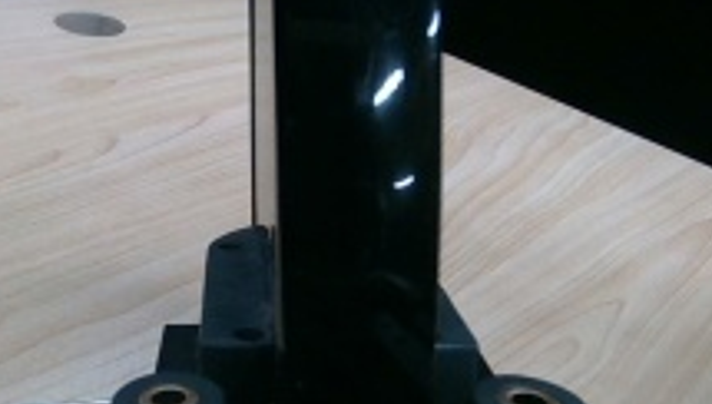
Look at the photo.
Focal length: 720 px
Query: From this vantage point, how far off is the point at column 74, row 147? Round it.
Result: 34 centimetres.
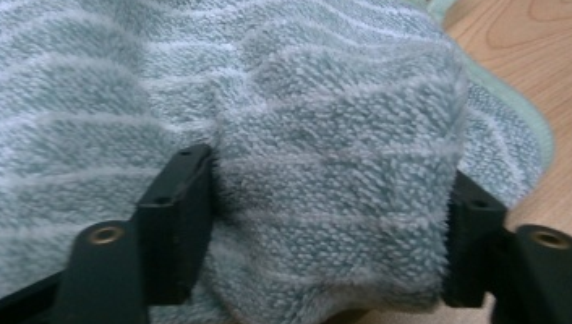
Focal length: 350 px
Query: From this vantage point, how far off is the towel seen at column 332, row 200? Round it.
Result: 7 centimetres.
